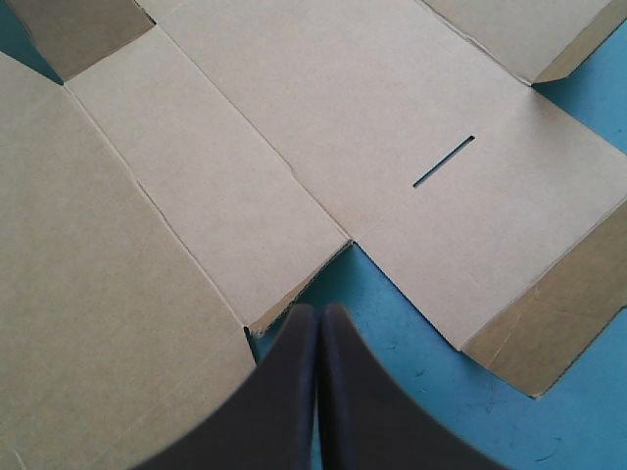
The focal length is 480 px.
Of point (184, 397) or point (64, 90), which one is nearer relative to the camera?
point (184, 397)

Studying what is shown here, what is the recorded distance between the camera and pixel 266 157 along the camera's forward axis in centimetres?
39.3

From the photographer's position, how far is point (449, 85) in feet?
1.28

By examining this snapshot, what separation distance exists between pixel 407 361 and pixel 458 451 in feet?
0.91

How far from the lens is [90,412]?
34.9 centimetres

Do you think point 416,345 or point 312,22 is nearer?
point 416,345

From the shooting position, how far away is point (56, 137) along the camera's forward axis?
16.89 inches

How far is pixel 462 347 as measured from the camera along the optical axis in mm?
324

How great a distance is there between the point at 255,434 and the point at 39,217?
0.40 metres

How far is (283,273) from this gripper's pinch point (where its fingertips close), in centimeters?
23.9

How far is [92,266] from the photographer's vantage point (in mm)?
385

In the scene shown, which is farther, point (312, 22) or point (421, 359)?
point (312, 22)

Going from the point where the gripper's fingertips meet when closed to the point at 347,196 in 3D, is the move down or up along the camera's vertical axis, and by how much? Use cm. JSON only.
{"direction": "up", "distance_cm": 4.5}

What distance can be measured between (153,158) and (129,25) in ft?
0.45

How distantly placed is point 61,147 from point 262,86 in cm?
18.3

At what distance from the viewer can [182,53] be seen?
439 millimetres

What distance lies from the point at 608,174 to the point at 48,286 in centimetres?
42.9

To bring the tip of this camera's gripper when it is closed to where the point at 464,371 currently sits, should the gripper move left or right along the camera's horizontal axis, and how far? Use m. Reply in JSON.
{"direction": "right", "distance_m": 0.099}

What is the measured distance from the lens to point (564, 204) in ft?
1.13

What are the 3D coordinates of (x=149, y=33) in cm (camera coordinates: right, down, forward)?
(-15.0, -16.5, 45.1)

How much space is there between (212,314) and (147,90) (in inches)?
8.29

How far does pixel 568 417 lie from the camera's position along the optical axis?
0.998ft

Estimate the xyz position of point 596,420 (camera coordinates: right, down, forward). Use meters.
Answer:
(0.175, 0.129, 0.301)

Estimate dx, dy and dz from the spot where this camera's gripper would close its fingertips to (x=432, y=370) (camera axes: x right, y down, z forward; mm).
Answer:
(79, 74, 202)

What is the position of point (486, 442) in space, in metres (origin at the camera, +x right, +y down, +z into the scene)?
(0.110, 0.144, 0.307)
